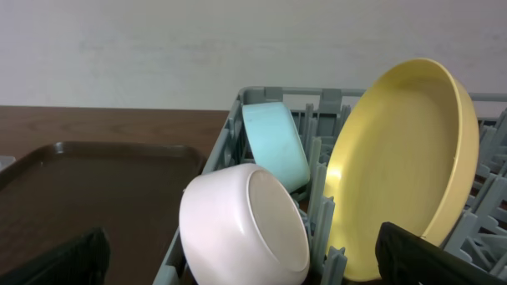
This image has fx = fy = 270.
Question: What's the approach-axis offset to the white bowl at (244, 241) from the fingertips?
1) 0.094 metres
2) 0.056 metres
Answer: 2

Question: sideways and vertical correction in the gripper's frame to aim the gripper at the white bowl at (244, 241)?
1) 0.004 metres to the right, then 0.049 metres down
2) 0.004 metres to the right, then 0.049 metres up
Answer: 1

